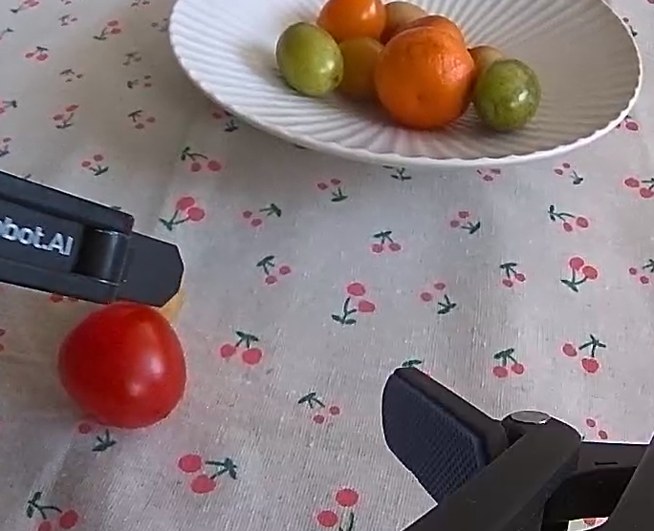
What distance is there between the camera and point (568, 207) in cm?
28.4

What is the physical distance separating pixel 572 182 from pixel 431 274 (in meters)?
0.086

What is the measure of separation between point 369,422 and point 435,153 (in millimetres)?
99

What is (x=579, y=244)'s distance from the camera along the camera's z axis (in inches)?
10.65

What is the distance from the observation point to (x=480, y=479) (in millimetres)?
82

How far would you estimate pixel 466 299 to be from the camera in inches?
9.79

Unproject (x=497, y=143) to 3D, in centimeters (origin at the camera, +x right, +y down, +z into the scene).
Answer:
(6.6, -4.5, 26.6)

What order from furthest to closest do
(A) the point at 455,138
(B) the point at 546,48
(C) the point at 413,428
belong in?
1. (B) the point at 546,48
2. (A) the point at 455,138
3. (C) the point at 413,428

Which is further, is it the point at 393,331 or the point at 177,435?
the point at 393,331

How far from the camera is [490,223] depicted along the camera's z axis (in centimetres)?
27.5

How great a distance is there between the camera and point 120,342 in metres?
0.197

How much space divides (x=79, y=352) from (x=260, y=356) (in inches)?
2.33

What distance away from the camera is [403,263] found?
26.1 cm

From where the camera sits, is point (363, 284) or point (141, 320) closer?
point (141, 320)

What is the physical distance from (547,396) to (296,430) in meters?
0.081

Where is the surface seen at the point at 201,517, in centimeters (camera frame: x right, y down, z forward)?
(-3.3, 7.1, 19.0)

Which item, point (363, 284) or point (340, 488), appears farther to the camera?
point (363, 284)

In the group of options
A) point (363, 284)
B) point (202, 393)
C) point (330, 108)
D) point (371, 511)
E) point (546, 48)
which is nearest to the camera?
point (371, 511)

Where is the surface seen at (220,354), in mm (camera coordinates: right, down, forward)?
(-34, 29, 229)

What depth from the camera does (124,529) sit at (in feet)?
0.608

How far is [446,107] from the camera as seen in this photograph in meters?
0.277

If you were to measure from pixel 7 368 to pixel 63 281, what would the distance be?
4.15 inches

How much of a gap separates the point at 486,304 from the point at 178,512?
12.5 cm
